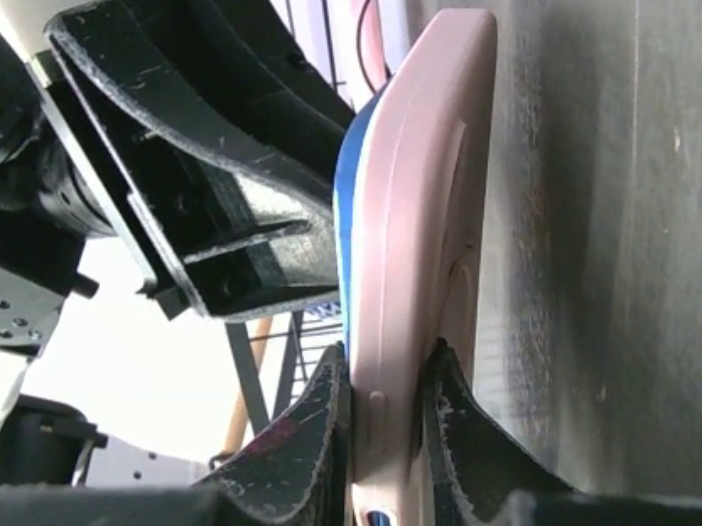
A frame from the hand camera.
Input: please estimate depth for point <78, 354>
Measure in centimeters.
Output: It's about 92cm away.
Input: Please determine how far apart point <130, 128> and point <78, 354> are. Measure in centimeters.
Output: Just about 80cm.
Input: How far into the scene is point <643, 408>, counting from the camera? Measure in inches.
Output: The depth is 4in.
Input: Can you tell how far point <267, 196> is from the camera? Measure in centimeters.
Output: It's roughly 19cm from the lens.
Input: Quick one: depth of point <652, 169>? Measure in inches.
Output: About 3in.
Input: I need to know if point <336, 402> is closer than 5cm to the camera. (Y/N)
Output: N
